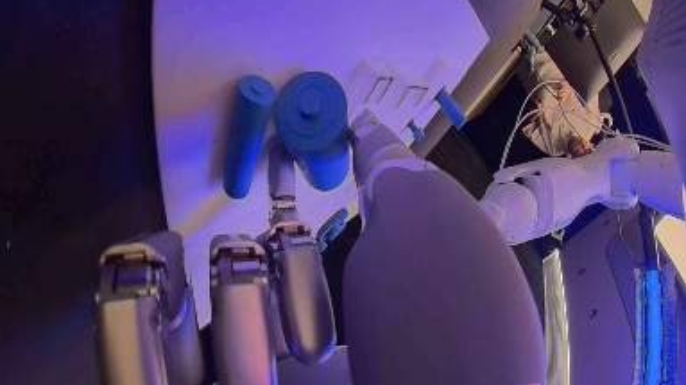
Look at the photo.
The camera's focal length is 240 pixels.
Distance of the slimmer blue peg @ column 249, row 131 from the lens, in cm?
8.7 centimeters.

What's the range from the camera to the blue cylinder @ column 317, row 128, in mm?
108 millimeters.

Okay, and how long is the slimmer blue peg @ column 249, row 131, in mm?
49 millimeters.

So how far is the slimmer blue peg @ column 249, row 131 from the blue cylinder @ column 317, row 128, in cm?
3.3 centimeters.

